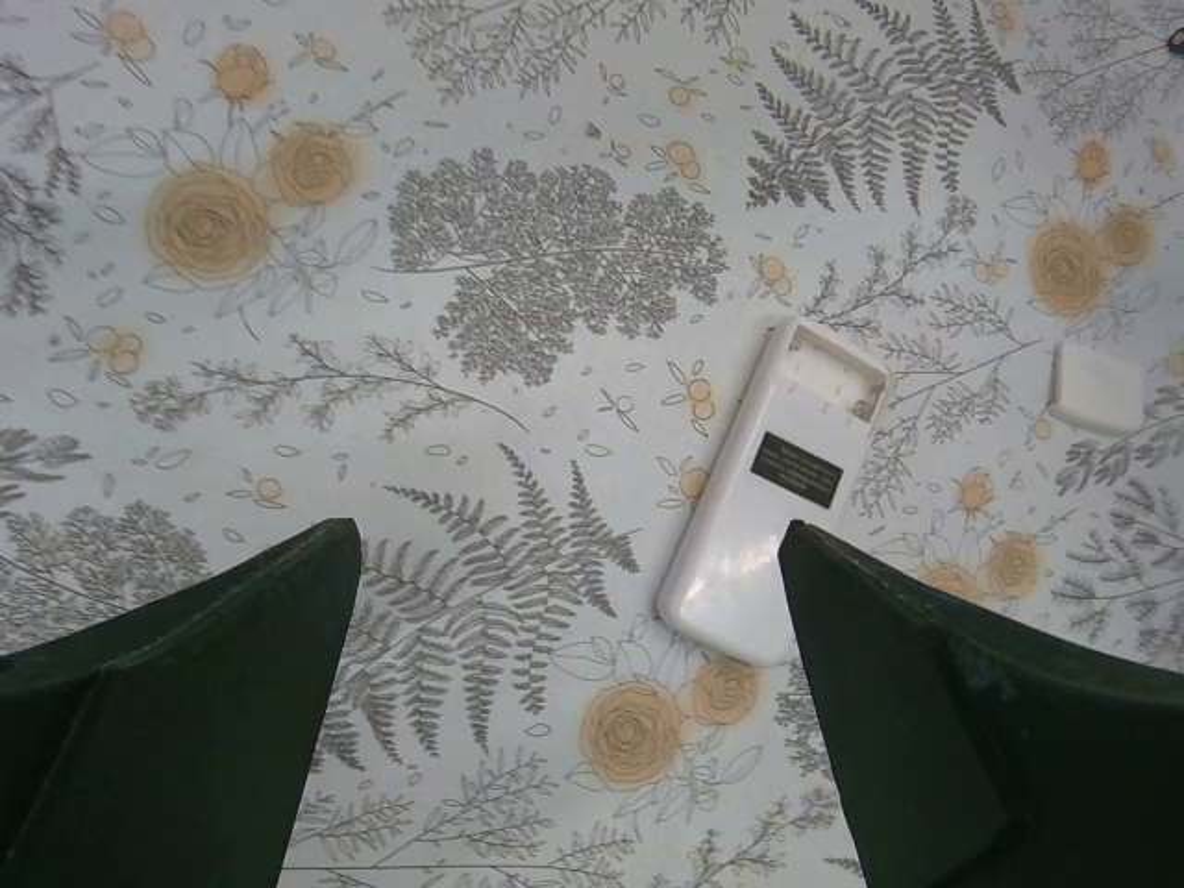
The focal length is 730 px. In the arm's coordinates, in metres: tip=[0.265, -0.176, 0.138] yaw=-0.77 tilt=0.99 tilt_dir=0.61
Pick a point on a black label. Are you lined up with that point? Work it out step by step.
Black label: pixel (783, 463)
Spot straight below the gripper: (482, 528)
Offset right in the image ≈ 0.110 m
Offset up in the image ≈ 0.024 m
Image right, in the arm's axes = (cos(yaw), sin(yaw)) = (cos(-0.77), sin(-0.77)) = (0.718, -0.696)
Image up, in the arm's axes = (-sin(yaw), cos(yaw)) = (0.696, 0.718)
Move = offset right * image right + offset up * image up = 0.110 * (0.718, -0.696) + 0.024 * (0.696, 0.718) = (0.096, -0.059) m
Goal = tip + move = (0.265, -0.176) + (0.096, -0.059) = (0.361, -0.235) m
Length of the move = sqrt(0.096^2 + (-0.059)^2) = 0.113 m
Lined up (within 0.02 m)? 0.113 >= 0.02, so no
